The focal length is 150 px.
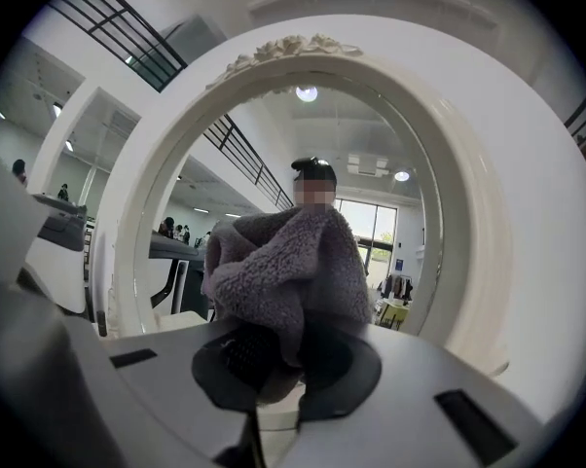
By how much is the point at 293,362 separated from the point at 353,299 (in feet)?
0.202

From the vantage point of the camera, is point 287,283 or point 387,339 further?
point 287,283

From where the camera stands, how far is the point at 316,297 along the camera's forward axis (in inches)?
3.41

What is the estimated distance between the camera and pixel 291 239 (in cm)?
8.1

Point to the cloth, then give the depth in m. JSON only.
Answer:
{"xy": [287, 272], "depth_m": 0.073}

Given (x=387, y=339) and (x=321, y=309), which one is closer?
(x=387, y=339)

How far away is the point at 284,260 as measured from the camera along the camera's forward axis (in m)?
0.074

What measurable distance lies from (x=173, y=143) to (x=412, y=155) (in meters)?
0.409

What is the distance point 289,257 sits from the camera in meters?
0.076

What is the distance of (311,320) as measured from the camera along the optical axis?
7.7 centimetres

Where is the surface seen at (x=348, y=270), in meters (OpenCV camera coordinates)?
(0.033, 0.021, 0.082)

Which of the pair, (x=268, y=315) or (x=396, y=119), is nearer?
(x=268, y=315)

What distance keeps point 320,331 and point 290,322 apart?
17mm

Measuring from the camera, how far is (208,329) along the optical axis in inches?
2.36

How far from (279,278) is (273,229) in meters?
0.035

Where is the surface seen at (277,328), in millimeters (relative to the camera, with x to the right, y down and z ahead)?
(-8, 50, 69)

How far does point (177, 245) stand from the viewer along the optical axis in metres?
0.757

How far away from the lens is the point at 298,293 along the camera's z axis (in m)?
0.083
